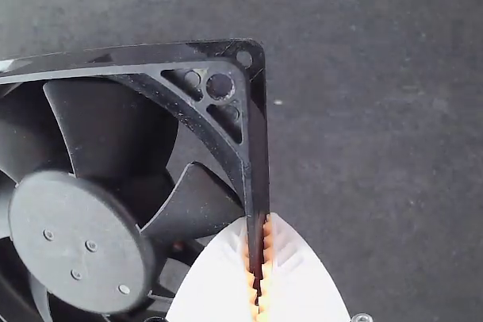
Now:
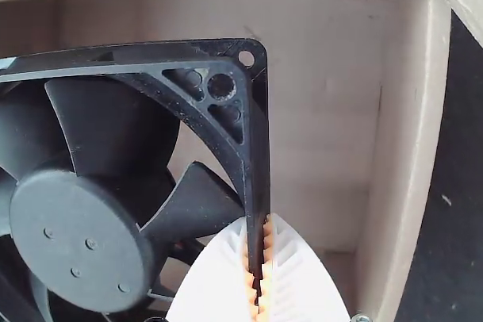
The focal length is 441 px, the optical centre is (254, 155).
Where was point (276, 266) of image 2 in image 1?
moved
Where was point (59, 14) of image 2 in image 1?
out of view
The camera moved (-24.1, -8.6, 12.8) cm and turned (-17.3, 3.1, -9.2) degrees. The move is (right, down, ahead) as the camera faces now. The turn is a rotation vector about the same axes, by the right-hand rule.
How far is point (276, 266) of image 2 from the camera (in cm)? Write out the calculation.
In image 1: it moved, so can't triangulate
Depth ≈ 12.0 cm
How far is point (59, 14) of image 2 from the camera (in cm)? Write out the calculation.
In image 1: out of view, so can't triangulate
Depth ≈ 19.7 cm
